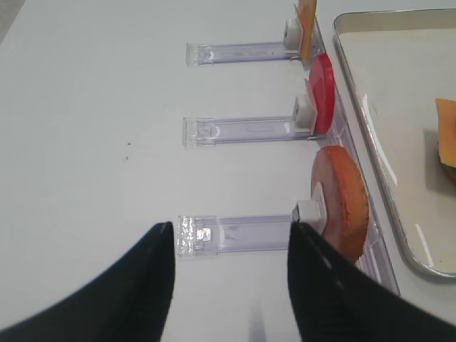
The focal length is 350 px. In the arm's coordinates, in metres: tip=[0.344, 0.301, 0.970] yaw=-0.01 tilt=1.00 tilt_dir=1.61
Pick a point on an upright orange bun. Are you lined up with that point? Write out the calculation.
Upright orange bun: at (341, 202)
Going straight down, the gripper lands at: (246, 337)
Gap right in the image ≈ 0.070 m
Gap up in the image ≈ 0.066 m
Image right, in the arm's axes = (cos(yaw), sin(yaw)) = (cos(-0.01), sin(-0.01)) = (1.000, -0.010)
Image up, in the arm's axes = (-sin(yaw), cos(yaw)) = (0.010, 1.000)
Move = gap right × image right + gap up × image up = 0.070 × (1.000, -0.010) + 0.066 × (0.010, 1.000) = (0.071, 0.065) m
New position = tip + move = (0.344, 0.301) + (0.071, 0.065) = (0.415, 0.366) m
Distance to move = √(0.071² + 0.065²) = 0.096 m
Lined up (within 0.02 m)? 0.096 ≥ 0.02, so no
